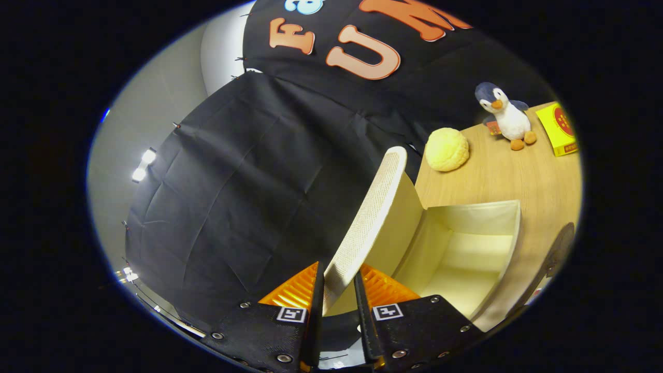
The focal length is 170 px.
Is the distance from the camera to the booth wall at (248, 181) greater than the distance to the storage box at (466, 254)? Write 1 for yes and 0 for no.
1

